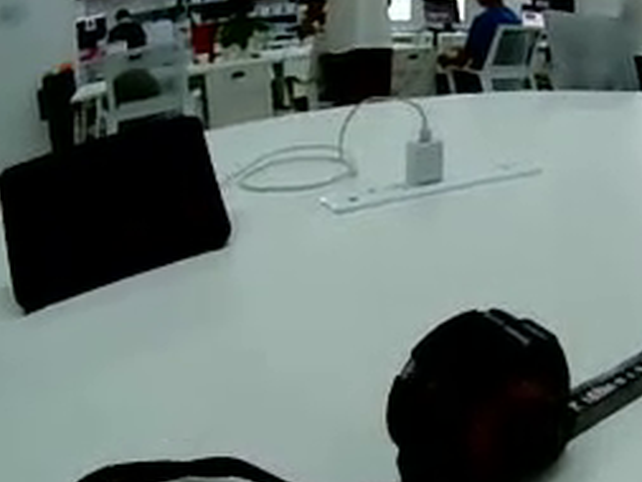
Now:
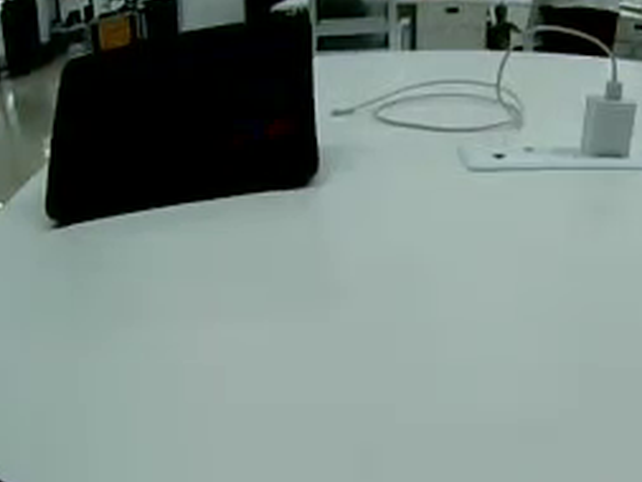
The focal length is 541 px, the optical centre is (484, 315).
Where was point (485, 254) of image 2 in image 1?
[375, 263]
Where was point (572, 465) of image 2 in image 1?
hidden
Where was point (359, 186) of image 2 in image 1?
[259, 241]
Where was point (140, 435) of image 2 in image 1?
[210, 410]
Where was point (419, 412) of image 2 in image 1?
[381, 349]
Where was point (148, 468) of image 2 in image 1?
[229, 424]
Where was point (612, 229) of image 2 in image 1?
[450, 232]
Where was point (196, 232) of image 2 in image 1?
[160, 291]
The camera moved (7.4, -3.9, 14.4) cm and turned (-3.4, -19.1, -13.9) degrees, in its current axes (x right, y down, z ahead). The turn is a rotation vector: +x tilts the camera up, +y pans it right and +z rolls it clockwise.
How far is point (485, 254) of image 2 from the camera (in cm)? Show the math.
Match in image 1: (375, 263)
Lens distortion: small
With the camera's turn undone = (375, 263) rotated by (3.4, 19.1, 13.9) degrees = (575, 228)
Shift in x = 575 - 485 = 90 px
Pixels from centre = 575 - 484 = 91 px
Depth = (focal length * move right - pixels from centre * move ahead) / shift = (541 * 7.4 - 91 * 14.4) / 90 = (4003.4 - 1310.4) / 90 = 2693 / 90 = 29.9 cm
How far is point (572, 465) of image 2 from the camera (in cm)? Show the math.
Match in image 1: hidden, so can't triangulate
Depth by eye ~ 19.1 cm
